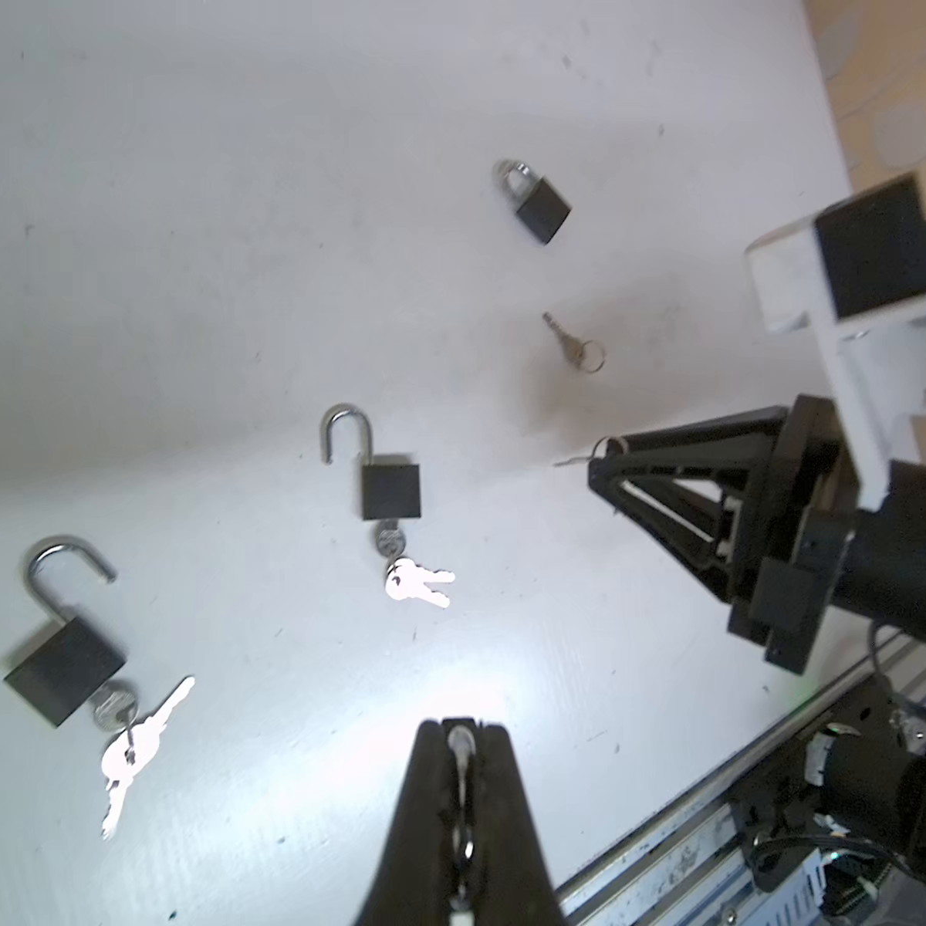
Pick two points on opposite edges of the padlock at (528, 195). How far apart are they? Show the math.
Actual size ≈ 5.5 cm
Edge pixels: (500, 166), (559, 227)
Size in pixels = sqrt((559 - 500)^2 + (227 - 166)^2) = 85 px
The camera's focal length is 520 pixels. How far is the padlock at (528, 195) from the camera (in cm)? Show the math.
Distance from the camera = focal length * actual size / size in pixels = 520 * 5.5 / 85 = 33.6 cm
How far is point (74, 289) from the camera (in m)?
0.239
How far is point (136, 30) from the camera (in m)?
0.262
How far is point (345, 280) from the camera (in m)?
0.292
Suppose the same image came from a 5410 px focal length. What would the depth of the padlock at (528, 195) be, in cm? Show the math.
Distance from the camera = focal length * actual size / size in pixels = 5410 * 5.5 / 85 = 350.1 cm
